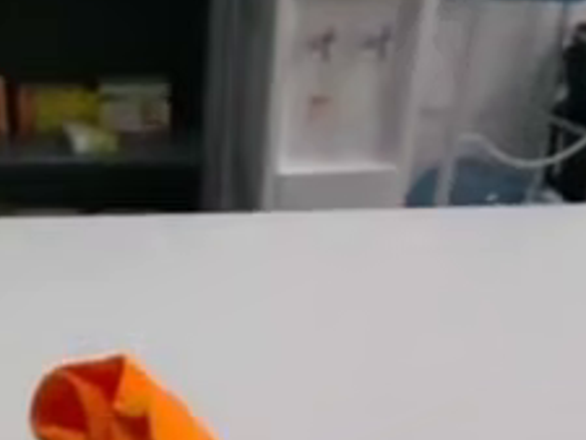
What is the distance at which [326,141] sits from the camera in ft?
5.579

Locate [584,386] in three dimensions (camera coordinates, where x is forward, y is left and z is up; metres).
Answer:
(0.499, -0.159, -0.093)

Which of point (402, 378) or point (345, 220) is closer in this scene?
point (402, 378)

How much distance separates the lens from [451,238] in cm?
65.7

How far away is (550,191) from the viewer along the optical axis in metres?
2.066

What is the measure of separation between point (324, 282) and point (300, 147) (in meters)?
1.118

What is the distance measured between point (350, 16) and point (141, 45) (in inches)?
18.99

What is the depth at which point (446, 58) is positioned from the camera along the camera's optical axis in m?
2.063

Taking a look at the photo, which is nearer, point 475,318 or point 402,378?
point 402,378

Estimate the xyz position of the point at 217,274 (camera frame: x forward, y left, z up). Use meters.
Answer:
(0.579, 0.052, -0.037)

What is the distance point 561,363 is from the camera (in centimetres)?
51.9

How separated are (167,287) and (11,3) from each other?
136.8 cm

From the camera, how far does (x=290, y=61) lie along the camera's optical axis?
159.1cm

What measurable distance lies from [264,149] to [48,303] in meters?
1.150

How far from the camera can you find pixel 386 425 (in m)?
0.449

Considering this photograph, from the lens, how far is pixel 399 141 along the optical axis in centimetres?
173.1

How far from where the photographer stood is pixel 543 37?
2.100 metres

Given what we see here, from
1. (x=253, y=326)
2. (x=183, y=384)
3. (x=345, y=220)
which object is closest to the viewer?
(x=183, y=384)

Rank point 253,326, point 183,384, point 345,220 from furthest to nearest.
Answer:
point 345,220 > point 253,326 > point 183,384

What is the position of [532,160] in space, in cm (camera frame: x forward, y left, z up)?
(218.8, -55.3, 13.3)

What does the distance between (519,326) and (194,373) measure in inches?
8.15

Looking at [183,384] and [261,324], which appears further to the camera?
[261,324]

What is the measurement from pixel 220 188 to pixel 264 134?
11.29 inches
